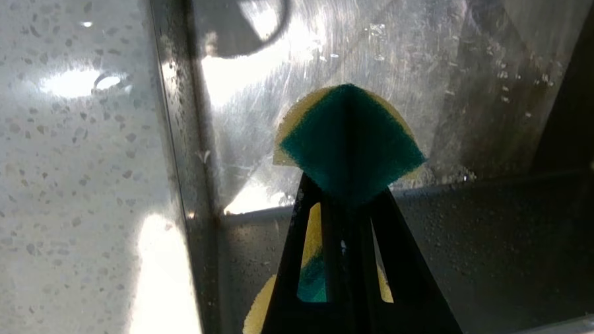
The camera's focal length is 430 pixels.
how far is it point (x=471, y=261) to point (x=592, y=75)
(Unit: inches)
approximately 10.4 inches

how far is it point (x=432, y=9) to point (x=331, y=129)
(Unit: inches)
approximately 14.0 inches

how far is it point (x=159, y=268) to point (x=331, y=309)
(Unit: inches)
approximately 5.3 inches

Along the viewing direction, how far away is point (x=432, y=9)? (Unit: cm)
approximately 41.2 centimetres

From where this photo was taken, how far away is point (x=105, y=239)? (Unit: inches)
approximately 7.2 inches

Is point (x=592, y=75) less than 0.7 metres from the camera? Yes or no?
yes

